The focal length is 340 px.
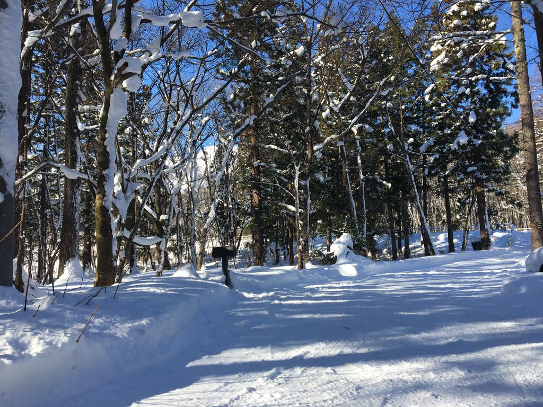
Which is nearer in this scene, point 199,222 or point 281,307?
point 281,307

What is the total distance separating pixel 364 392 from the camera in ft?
8.07

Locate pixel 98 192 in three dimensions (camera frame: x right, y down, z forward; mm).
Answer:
(-2679, -169, 5250)

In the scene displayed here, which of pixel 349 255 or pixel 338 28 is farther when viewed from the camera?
pixel 349 255

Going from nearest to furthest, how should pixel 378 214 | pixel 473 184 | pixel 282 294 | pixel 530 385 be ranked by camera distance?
pixel 530 385 < pixel 282 294 < pixel 473 184 < pixel 378 214

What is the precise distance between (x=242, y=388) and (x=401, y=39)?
251 inches

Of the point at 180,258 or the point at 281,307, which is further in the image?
the point at 180,258

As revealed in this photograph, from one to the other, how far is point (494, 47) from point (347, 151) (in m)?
8.75

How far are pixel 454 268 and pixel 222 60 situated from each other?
32.2 ft

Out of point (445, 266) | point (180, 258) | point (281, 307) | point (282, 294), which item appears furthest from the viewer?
point (180, 258)

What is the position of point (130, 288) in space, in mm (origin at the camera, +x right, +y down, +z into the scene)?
(-2161, 1301, 5172)

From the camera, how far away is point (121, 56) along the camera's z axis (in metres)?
5.33

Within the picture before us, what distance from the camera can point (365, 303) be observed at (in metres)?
5.74

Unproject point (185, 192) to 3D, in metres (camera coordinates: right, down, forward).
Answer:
(-3.95, -0.53, 15.59)

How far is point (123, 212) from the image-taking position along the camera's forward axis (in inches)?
246

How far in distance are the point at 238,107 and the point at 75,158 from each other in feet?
27.1

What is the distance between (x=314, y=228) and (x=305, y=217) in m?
9.36

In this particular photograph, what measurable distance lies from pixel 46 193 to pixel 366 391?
10.5 metres

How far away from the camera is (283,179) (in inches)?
695

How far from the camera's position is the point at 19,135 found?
622 centimetres

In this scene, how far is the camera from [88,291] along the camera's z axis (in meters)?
4.57

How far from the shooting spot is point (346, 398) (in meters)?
2.40

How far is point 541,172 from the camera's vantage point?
74.9 ft
